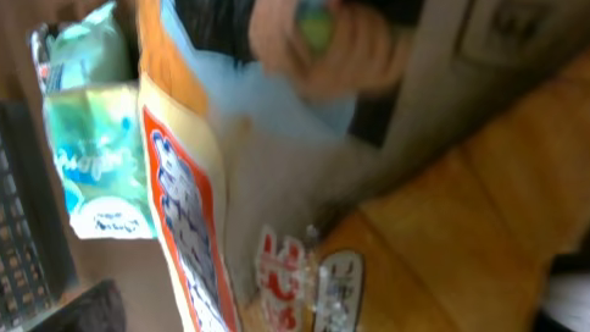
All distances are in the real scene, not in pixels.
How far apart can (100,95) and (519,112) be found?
0.157 metres

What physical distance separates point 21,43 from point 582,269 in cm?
51.8

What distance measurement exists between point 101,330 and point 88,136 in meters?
0.117

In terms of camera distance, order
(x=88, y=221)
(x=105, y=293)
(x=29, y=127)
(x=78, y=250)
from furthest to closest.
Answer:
(x=29, y=127) → (x=78, y=250) → (x=88, y=221) → (x=105, y=293)

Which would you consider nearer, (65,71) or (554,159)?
(554,159)

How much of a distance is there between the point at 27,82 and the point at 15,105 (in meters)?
0.137

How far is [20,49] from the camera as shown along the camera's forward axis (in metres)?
0.433

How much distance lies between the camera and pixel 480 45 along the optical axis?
0.065 metres

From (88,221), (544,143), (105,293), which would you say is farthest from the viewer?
(88,221)

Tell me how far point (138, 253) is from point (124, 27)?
169 millimetres

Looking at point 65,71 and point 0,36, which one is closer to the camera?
point 65,71

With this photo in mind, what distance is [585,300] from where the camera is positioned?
7.2cm

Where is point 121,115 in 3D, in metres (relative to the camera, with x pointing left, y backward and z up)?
(0.074, -0.164, 0.022)

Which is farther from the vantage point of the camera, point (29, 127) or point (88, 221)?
point (29, 127)

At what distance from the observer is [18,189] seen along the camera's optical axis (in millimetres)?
560

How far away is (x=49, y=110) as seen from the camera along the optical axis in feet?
0.571

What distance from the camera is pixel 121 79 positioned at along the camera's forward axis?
193mm

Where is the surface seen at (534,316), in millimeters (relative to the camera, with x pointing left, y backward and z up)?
(-39, -67, -25)

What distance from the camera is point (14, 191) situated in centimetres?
55.6

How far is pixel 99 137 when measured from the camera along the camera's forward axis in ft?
0.556

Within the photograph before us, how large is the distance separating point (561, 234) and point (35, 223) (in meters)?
0.687

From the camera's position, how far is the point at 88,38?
18.9 centimetres

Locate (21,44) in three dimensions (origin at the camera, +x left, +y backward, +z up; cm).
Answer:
(30.6, -41.9, 13.5)
